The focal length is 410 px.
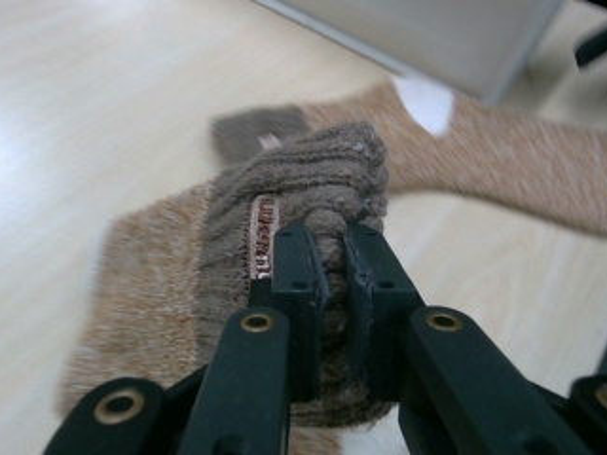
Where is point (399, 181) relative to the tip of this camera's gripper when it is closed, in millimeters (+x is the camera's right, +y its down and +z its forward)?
(62, -41, 182)

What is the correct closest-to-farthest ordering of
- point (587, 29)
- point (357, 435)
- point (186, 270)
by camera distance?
point (357, 435)
point (186, 270)
point (587, 29)

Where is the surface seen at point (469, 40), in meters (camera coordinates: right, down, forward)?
(0.132, -0.149, 0.329)

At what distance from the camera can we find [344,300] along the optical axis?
96mm

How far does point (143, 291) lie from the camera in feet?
0.74

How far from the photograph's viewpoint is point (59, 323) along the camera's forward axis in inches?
8.52

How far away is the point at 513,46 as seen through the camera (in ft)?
1.02

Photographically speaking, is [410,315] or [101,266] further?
[101,266]

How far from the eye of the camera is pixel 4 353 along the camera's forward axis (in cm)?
20.5

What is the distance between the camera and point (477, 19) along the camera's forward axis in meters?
0.32

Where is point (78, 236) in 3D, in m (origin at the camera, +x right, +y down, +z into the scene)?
(-0.138, 0.005, 0.248)

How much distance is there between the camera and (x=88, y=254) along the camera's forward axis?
9.51 inches

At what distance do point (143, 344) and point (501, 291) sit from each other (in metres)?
0.21

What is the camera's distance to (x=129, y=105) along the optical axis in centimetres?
31.8

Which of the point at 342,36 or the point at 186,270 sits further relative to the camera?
the point at 342,36

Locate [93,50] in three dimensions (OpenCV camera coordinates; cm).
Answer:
(-18.4, -15.6, 35.4)

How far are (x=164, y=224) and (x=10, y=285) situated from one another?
9.0cm

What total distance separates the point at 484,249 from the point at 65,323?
25.6 cm

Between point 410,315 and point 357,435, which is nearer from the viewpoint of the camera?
point 410,315

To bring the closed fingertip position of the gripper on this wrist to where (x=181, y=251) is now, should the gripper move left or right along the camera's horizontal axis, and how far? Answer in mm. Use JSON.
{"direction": "left", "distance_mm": 78}

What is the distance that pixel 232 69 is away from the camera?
1.169 ft

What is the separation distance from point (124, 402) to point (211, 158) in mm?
251

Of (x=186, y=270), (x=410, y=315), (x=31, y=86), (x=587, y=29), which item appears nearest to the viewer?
(x=410, y=315)

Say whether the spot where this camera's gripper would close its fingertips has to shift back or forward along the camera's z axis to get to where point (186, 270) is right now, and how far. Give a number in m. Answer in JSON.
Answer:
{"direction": "forward", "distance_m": 0.119}

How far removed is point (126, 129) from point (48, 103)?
0.07 metres

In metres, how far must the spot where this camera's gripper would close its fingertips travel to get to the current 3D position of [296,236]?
0.02

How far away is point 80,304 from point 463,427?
22.4 centimetres
